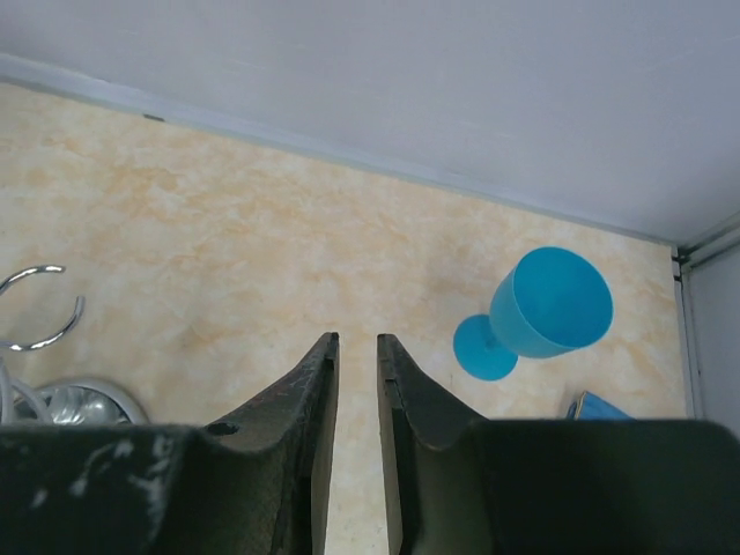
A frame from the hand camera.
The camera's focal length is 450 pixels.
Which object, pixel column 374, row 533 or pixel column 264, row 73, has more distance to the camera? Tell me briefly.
It would be pixel column 264, row 73.
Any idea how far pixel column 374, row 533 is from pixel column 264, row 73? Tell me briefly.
About 48.5 centimetres, straight-line.
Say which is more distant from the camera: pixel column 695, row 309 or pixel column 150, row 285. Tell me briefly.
Pixel column 695, row 309, it's more distant.
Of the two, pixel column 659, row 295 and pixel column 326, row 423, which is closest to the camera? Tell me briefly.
Pixel column 326, row 423, it seems.
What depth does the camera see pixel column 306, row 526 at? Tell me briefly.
Depth: 7.3 centimetres.
